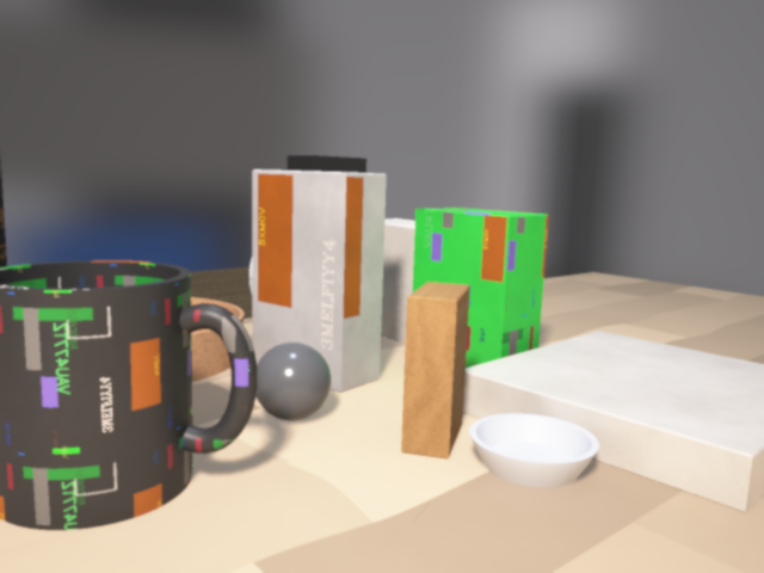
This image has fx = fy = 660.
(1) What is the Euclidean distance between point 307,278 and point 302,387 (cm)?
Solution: Around 9 centimeters
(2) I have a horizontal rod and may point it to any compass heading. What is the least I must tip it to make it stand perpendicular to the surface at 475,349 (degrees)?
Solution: Around 0 deg
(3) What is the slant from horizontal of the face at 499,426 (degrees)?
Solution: Around 63 deg
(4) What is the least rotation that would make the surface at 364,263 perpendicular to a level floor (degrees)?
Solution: Around 0 deg
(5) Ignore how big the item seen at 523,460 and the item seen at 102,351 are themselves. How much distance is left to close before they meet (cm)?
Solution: Around 10 centimeters
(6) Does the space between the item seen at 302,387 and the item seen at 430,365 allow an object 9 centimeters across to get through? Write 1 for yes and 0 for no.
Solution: 0
